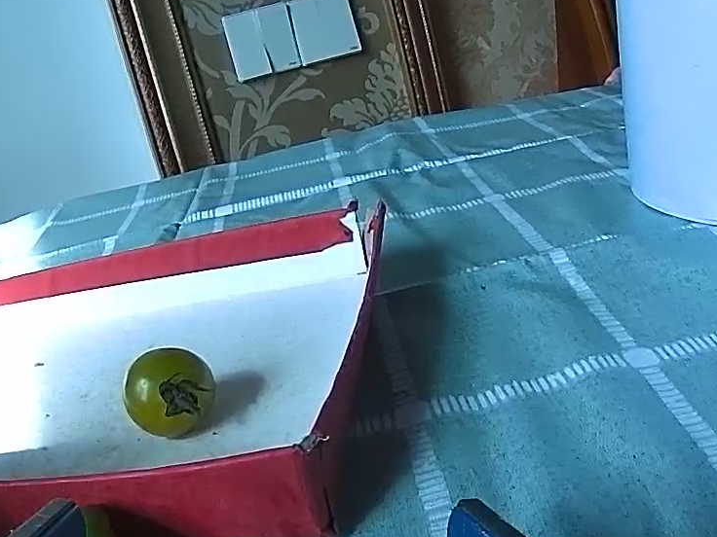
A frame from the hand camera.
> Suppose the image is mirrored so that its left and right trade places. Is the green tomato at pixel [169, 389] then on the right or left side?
right
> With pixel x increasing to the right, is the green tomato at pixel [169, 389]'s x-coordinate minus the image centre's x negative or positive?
negative
